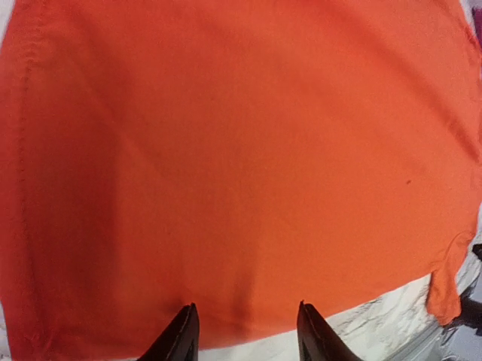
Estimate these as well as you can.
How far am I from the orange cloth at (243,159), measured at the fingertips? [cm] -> 6.8
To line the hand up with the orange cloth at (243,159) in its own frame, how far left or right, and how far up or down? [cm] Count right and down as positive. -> (-0.2, -5.0)
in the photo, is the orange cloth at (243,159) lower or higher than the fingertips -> higher
